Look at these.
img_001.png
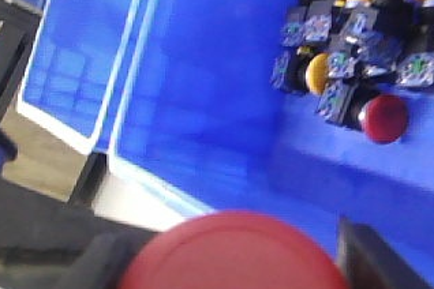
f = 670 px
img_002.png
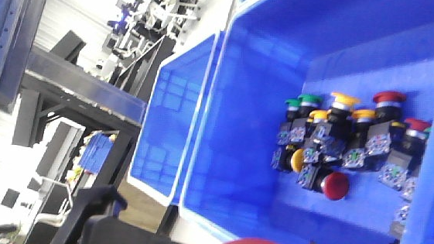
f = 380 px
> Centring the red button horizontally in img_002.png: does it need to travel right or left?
left
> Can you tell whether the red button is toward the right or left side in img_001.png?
right
